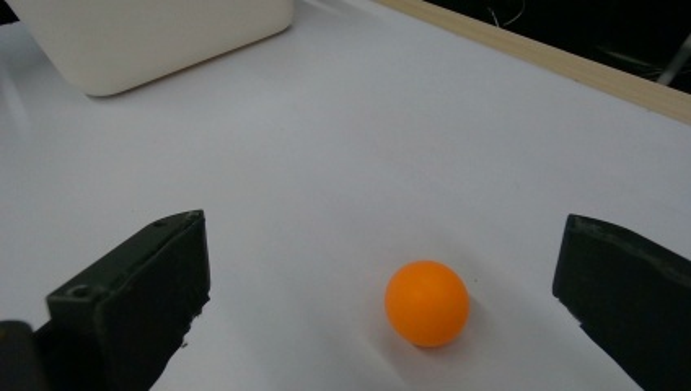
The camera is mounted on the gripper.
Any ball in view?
yes
